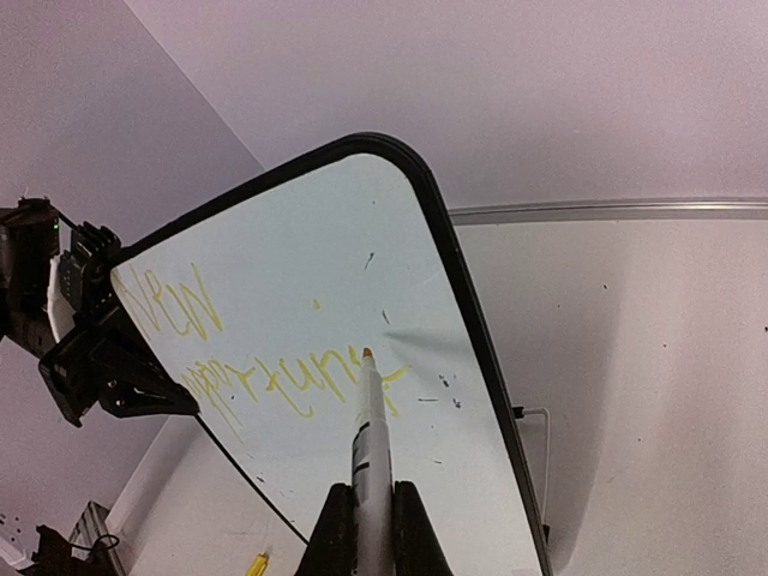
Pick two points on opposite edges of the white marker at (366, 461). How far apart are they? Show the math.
Physical size ≈ 1.0 cm
Edges: (351, 462), (390, 461)
Apparent size = √((390 - 351)² + (462 - 461)²) = 39 px
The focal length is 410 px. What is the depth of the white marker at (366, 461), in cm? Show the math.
Depth = focal length × physical size / apparent size = 410 × 1.0 / 39 = 10.5 cm
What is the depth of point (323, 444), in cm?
20.4
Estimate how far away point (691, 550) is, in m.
0.19
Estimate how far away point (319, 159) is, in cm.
12.1
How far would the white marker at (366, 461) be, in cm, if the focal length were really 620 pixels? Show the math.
Depth = focal length × physical size / apparent size = 620 × 1.0 / 39 = 15.9 cm
